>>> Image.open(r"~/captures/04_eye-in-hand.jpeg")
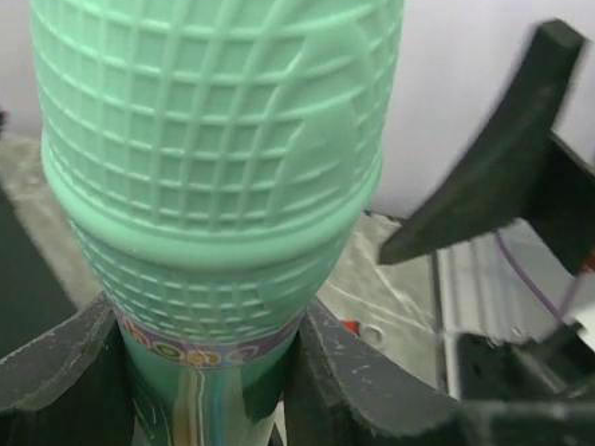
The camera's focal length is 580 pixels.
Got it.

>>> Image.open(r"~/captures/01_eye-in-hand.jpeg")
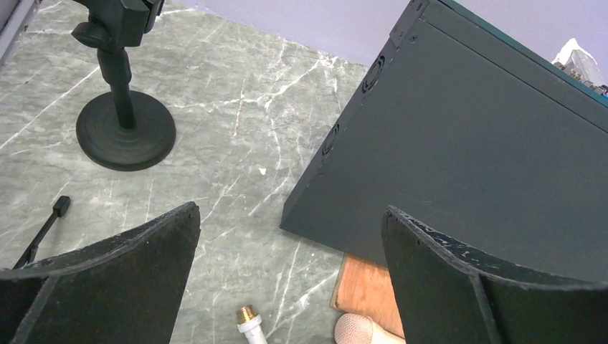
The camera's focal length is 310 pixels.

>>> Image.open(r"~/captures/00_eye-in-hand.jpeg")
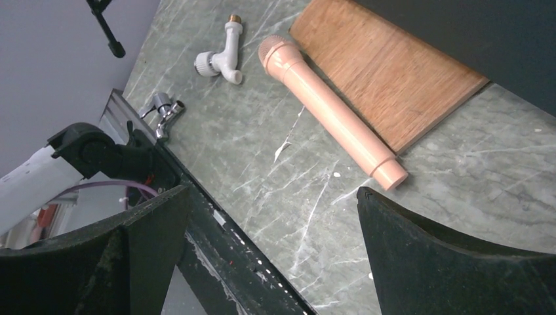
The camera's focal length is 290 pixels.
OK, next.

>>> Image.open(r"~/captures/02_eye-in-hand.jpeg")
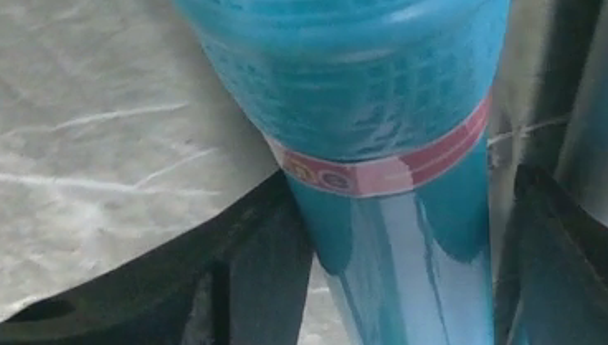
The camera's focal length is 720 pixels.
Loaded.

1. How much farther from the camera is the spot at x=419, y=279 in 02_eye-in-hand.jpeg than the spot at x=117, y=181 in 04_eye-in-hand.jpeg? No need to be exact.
6 cm
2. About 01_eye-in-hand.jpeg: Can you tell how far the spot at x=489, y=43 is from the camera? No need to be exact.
roughly 24 cm
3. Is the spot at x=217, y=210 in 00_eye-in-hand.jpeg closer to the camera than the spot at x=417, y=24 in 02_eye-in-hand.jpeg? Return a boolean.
false
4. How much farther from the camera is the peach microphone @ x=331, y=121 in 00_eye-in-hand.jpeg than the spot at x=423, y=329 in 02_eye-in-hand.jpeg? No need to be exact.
16 cm
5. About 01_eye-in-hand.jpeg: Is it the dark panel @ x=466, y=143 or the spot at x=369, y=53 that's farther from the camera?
the spot at x=369, y=53
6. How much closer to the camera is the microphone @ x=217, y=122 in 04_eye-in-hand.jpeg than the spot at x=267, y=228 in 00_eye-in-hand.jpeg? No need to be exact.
30 cm
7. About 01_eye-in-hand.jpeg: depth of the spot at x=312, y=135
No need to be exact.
roughly 50 cm
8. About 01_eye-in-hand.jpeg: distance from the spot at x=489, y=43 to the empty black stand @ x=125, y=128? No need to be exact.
roughly 39 cm
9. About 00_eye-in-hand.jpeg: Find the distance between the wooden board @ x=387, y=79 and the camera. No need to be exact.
roughly 28 cm
